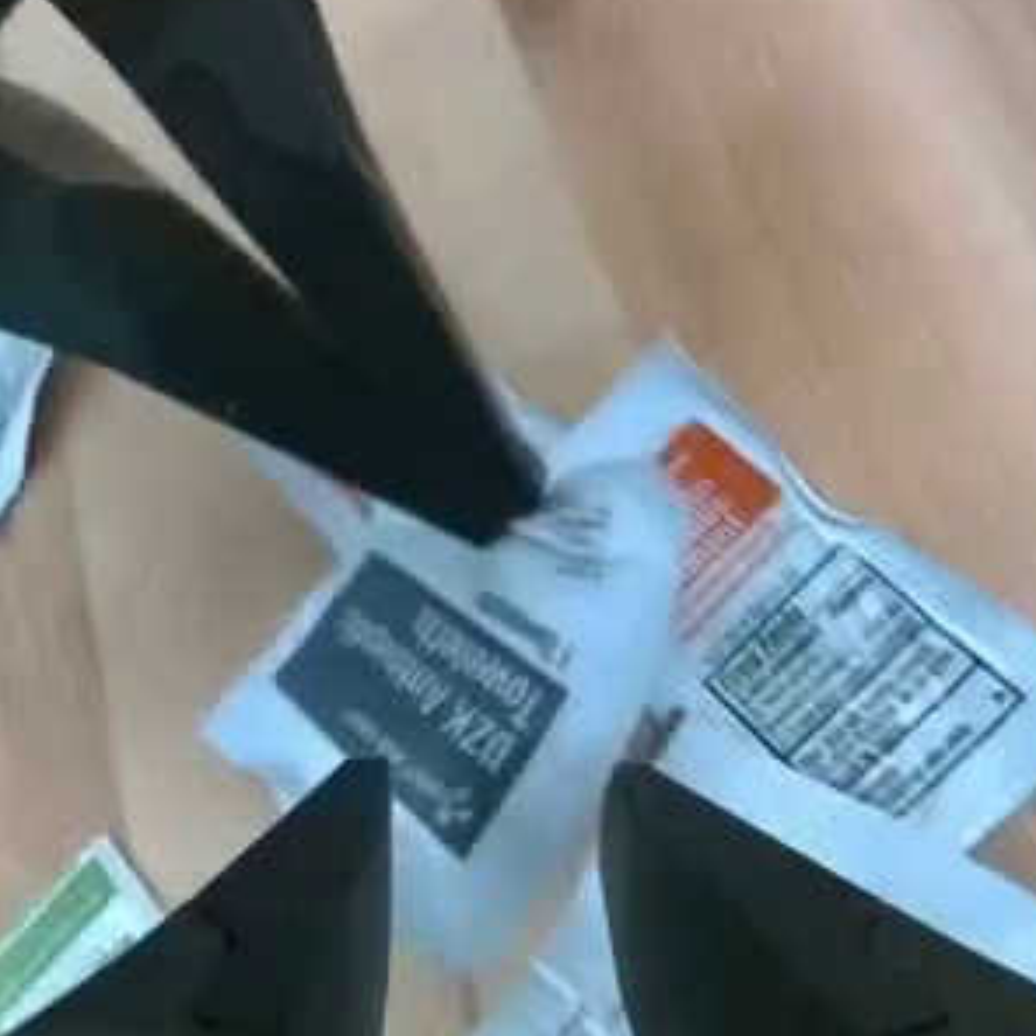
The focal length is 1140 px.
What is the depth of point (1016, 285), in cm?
12.3
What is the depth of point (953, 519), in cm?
12.0
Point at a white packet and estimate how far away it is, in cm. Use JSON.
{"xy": [883, 680], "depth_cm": 11.8}
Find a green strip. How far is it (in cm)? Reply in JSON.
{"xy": [57, 922], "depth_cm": 15.7}
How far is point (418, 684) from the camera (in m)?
0.142
